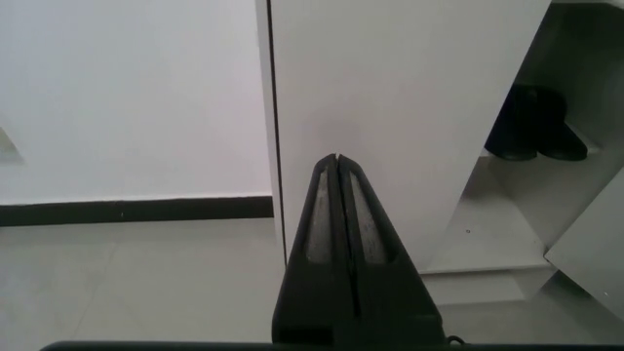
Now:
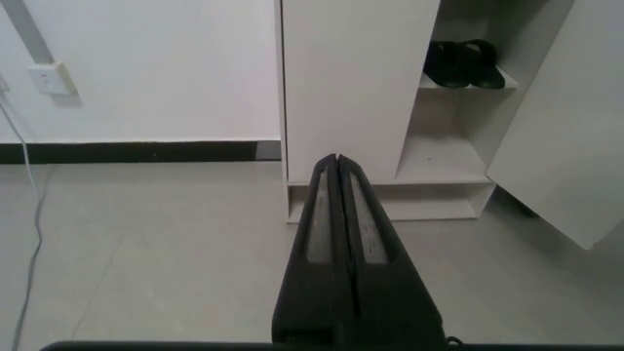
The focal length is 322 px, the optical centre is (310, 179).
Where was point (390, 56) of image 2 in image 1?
[437, 134]
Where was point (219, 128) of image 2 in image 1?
[200, 184]
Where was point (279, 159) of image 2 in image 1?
[275, 217]
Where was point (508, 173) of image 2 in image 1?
[583, 265]
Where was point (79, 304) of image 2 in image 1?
out of view
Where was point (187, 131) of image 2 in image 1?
[160, 188]
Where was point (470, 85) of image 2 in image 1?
[538, 155]
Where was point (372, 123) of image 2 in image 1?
[403, 214]
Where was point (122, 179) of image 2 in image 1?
[80, 248]
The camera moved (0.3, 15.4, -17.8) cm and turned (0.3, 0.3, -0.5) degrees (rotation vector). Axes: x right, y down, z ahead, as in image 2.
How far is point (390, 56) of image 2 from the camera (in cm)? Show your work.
Match in image 1: (437, 134)
Lens distortion: small
With the camera's turn undone = (437, 134) rotated by (-0.3, -0.3, 0.5) degrees = (435, 137)
Disparity in y = 137 - 56 = 81 px
Pixels from centre = 137 - 179 = -42 px
Depth = (focal length · move down - pixels from centre · move ahead) / disparity = (322 · 15.4 - (-42) · (-17.8)) / 81 = (4958.8 - 747.6) / 81 = 4211.2 / 81 = 52.0 cm
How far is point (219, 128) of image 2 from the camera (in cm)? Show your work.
Match in image 1: (200, 184)
Lens distortion: small
With the camera's turn undone = (200, 184) rotated by (-0.3, -0.3, 0.5) degrees = (198, 185)
Disparity in y = 185 - 128 = 57 px
Pixels from centre = 185 - 179 = 6 px
Depth = (focal length · move down - pixels from centre · move ahead) / disparity = (322 · 15.4 - 6 · (-17.8)) / 57 = (4958.8 - (-106.8)) / 57 = 5065.6 / 57 = 88.9 cm
